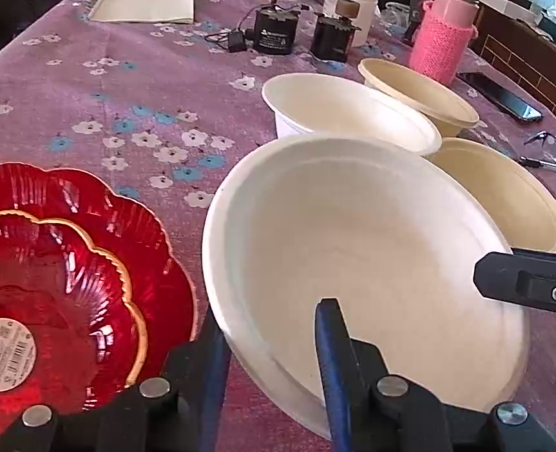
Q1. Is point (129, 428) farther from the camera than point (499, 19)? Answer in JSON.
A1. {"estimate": false}

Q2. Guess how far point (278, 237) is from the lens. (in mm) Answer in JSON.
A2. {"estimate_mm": 155}

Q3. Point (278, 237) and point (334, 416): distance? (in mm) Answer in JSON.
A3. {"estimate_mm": 84}

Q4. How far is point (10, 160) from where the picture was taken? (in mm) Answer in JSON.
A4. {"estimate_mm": 265}

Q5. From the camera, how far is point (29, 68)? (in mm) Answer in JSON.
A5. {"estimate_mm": 361}

